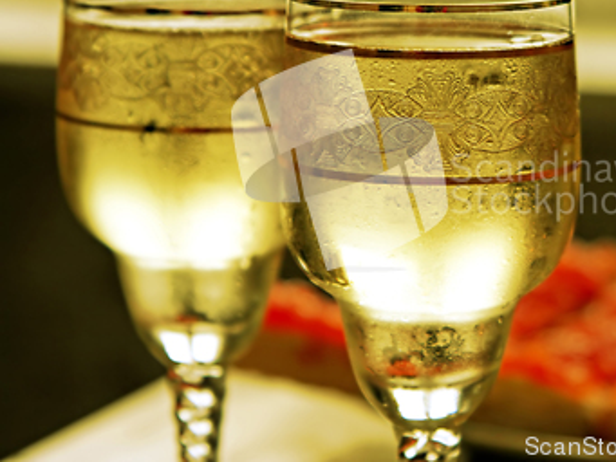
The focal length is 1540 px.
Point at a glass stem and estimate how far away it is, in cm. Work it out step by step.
Pixel: (197, 410)
Opposite edges: (197, 365), (199, 461)
Apparent span = sqrt((199 - 197)**2 + (461 - 365)**2) = 96 px
Physical span ~ 2.5 cm
Distance from the camera = focal length * physical span / apparent span = 1540 * 2.5 / 96 = 40.1 cm
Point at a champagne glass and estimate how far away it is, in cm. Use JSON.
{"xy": [176, 148], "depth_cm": 35.9}
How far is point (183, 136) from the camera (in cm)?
35.9
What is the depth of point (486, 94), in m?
0.303
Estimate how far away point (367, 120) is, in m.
0.304
